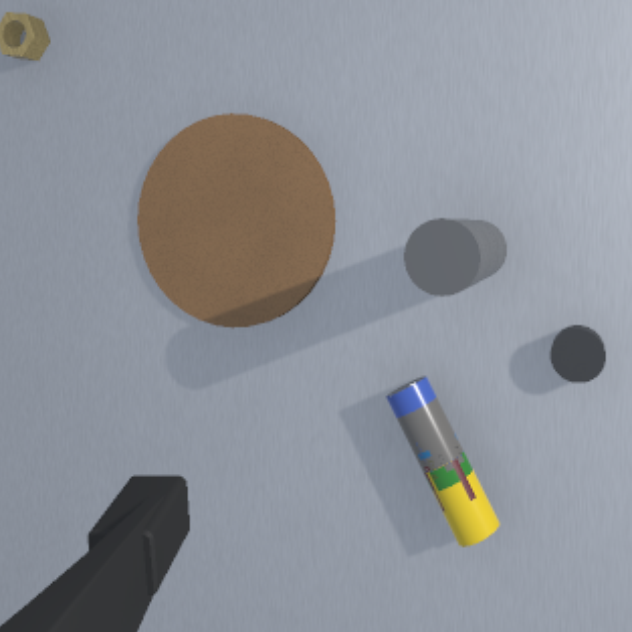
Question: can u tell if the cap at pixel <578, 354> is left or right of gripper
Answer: Right

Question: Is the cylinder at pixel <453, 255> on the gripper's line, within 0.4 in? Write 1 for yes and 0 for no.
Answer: 0

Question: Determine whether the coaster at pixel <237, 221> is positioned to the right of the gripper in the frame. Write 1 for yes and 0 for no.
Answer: 0

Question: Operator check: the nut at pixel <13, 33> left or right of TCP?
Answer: Left

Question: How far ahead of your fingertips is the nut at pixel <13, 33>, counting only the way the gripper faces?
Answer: Approximately 23 cm

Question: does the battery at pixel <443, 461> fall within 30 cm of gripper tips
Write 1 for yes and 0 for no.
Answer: 1

